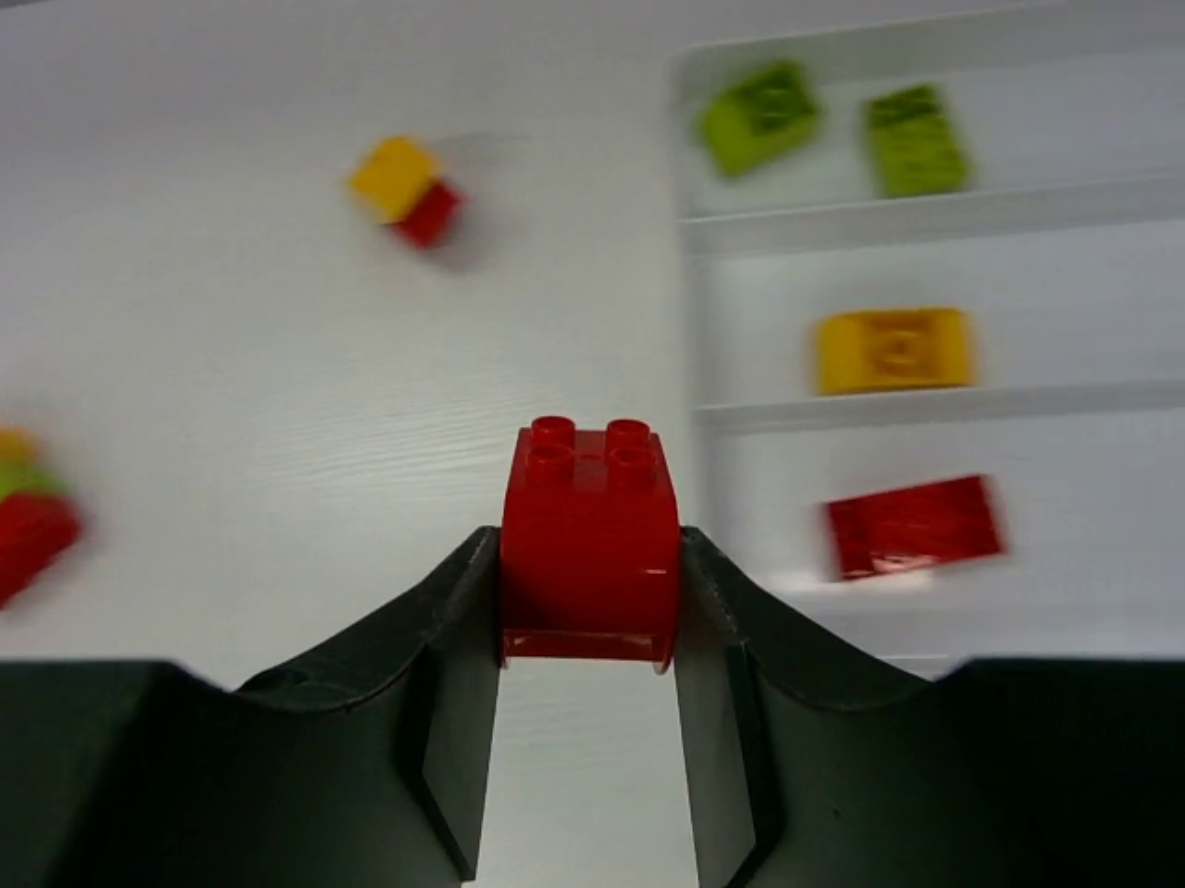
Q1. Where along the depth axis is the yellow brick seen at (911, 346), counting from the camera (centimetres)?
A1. 28.9 centimetres

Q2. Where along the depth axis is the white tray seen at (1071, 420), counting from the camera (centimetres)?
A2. 29.4 centimetres

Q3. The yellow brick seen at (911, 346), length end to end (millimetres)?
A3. 59 millimetres

